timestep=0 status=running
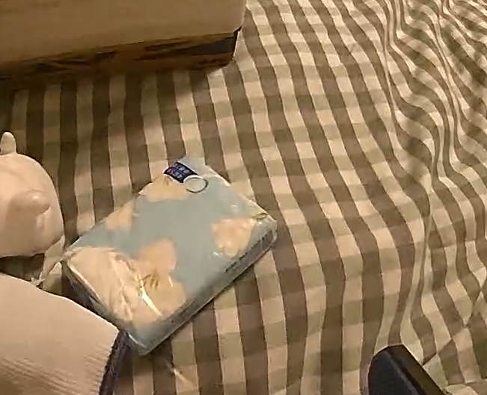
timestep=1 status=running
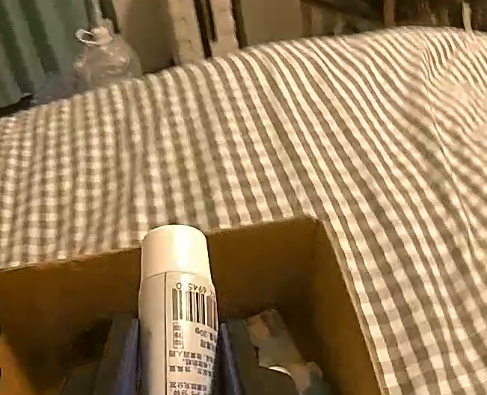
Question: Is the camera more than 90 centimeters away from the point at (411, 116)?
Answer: no

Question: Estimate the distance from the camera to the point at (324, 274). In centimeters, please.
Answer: 26.6 centimeters

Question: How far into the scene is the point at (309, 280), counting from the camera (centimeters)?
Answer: 29.2 centimeters

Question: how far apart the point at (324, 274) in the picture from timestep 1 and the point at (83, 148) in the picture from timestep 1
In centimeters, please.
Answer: 36.9 centimeters

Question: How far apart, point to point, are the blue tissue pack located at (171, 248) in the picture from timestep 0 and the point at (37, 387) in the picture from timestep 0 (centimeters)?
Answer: 7.0 centimeters

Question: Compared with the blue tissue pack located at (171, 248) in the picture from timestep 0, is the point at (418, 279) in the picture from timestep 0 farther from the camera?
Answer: yes

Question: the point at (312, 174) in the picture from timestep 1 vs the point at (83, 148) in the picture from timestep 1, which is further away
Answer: the point at (83, 148) in the picture from timestep 1

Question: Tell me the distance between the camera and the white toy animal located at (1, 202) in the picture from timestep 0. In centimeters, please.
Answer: 15.2 centimeters

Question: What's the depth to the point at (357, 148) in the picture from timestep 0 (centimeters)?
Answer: 23.7 centimeters

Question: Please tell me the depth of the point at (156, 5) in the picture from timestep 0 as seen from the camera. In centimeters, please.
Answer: 20.5 centimeters

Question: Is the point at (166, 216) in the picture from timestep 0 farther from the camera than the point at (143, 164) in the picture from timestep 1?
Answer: no

